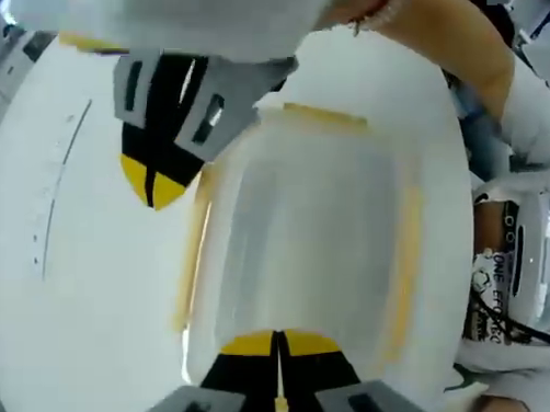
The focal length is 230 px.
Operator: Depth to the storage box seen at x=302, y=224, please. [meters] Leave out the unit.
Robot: 0.209
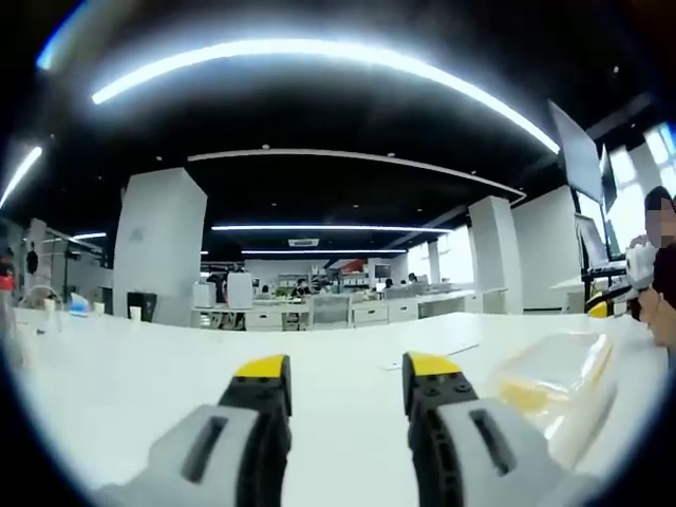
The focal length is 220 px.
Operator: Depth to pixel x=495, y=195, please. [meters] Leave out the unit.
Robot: 4.001
